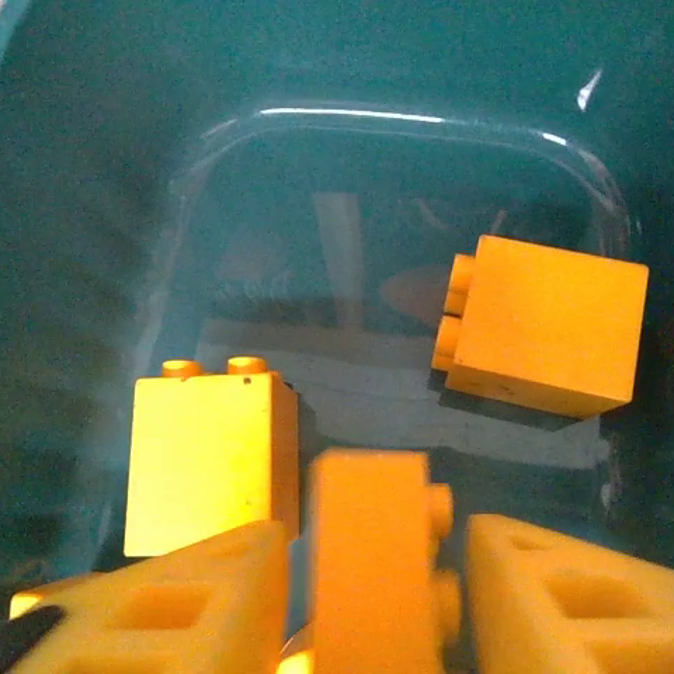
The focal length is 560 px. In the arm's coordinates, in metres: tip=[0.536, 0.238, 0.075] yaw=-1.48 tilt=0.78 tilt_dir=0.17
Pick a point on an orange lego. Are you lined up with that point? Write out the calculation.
Orange lego: pixel (371, 555)
Spot straight below the gripper: (375, 547)
Error right in the image ≈ 0.000 m
Error up in the image ≈ -0.001 m
Image right, in the arm's axes = (cos(yaw), sin(yaw)) = (cos(-1.48), sin(-1.48)) = (0.091, -0.996)
Image up, in the arm's axes = (-sin(yaw), cos(yaw)) = (0.996, 0.091)
Move = error right × image right + error up × image up = 0.000 × (0.091, -0.996) + (-0.001) × (0.996, 0.091) = (-0.001, 0.000) m
Goal = tip + move = (0.536, 0.238) + (-0.001, 0.000) = (0.535, 0.238) m
Distance to move = √((-0.001)² + 0.000²) = 0.001 m
Lined up (within 0.02 m)? 0.001 < 0.02, so yes
